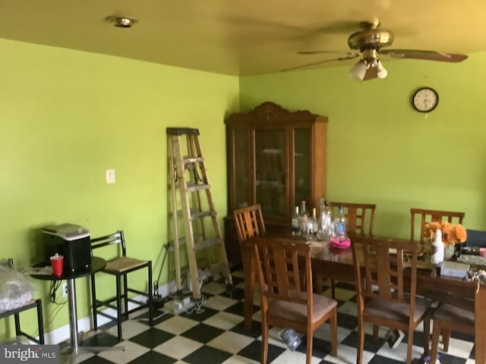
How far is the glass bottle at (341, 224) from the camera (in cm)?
334.4
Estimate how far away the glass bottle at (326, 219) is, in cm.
343.8
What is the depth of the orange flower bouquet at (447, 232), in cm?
274.6
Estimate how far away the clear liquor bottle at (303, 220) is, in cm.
356.2
